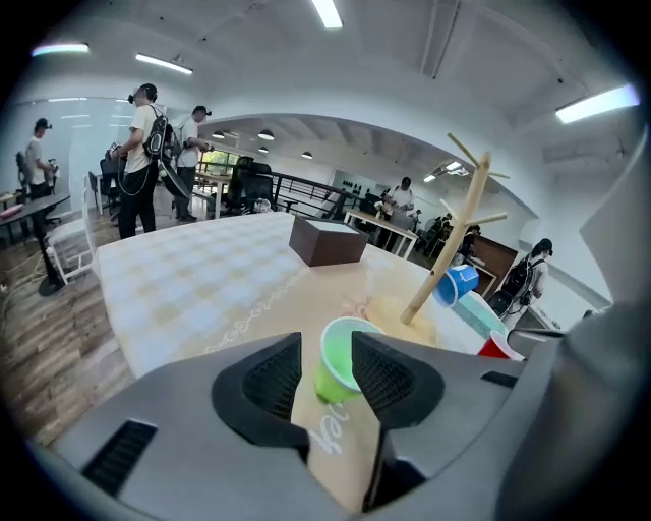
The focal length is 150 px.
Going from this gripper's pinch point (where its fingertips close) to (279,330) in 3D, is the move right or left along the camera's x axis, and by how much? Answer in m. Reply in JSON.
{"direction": "left", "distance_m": 0.071}

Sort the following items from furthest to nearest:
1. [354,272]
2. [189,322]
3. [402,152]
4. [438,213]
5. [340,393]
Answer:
[438,213]
[402,152]
[354,272]
[189,322]
[340,393]

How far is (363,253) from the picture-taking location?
595 millimetres

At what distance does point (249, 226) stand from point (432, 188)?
5612 millimetres

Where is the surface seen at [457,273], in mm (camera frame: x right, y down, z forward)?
(231, 25, 219)

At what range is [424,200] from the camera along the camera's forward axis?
14.213 ft

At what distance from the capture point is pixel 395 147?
3.575 meters

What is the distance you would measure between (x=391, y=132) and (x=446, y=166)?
8.729ft

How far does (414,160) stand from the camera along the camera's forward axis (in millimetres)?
3746

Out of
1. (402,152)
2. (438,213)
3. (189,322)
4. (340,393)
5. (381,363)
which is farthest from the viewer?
(438,213)

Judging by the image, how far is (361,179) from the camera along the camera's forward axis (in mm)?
4395

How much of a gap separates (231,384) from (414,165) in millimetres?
5483

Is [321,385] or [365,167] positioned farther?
[365,167]

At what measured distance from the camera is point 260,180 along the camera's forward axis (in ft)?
6.606

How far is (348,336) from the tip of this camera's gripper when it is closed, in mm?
47

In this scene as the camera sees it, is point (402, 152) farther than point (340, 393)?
Yes

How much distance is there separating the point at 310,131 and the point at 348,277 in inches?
207.60

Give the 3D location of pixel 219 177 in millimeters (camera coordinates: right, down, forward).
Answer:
(-1672, -1289, 1994)

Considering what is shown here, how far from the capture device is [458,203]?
3.680 metres

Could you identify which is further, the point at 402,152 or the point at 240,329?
the point at 402,152

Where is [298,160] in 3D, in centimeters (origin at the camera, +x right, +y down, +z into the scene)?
(-83.7, -314.7, 439.2)

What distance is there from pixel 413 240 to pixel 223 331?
8.458 ft

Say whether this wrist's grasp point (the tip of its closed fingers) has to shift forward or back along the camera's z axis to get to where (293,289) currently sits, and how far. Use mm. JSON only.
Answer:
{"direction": "forward", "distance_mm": 175}

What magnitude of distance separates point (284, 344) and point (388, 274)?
471 millimetres

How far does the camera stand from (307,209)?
3.384 m

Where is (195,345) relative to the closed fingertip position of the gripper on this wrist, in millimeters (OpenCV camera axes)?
(-158, 48, 24)

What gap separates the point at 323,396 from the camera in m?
0.130
